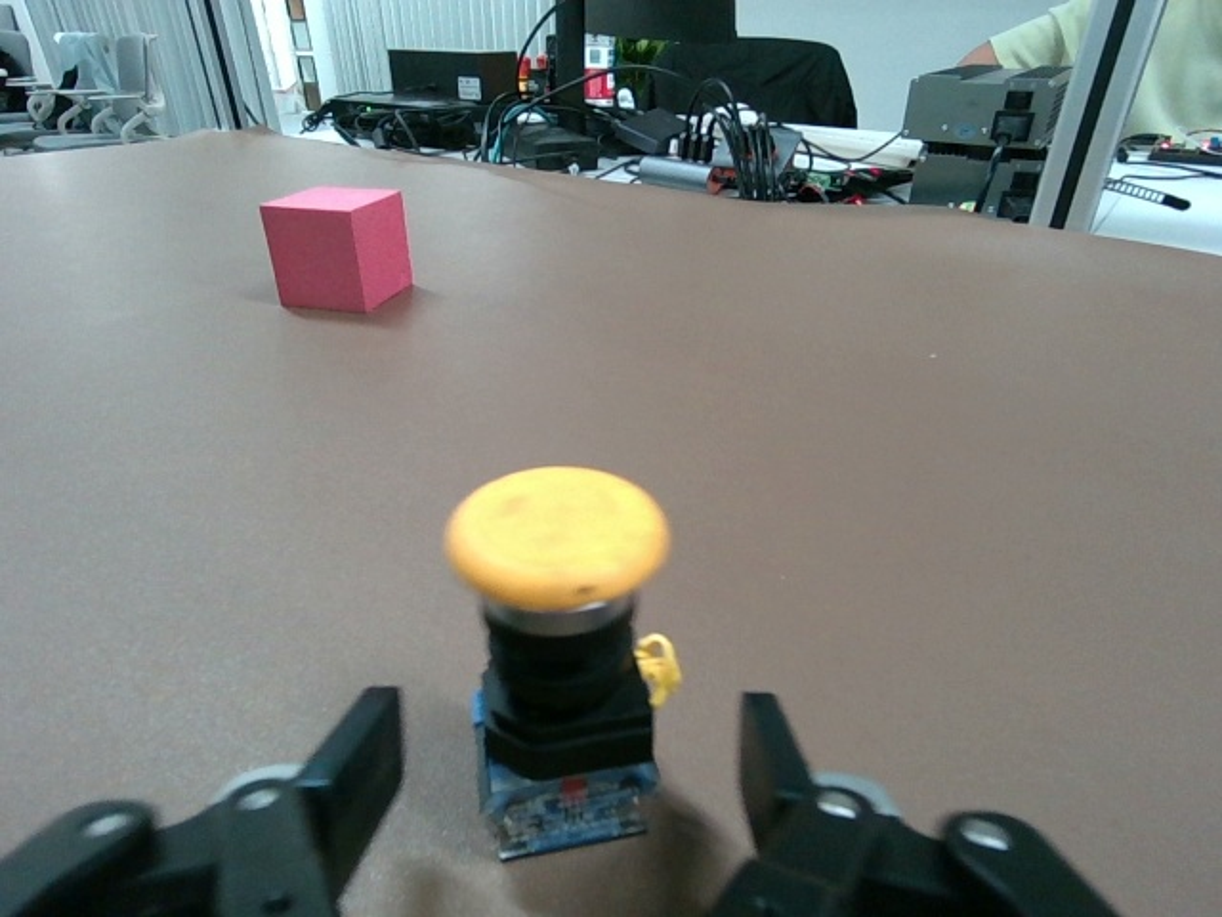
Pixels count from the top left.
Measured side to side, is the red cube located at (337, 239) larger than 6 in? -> No
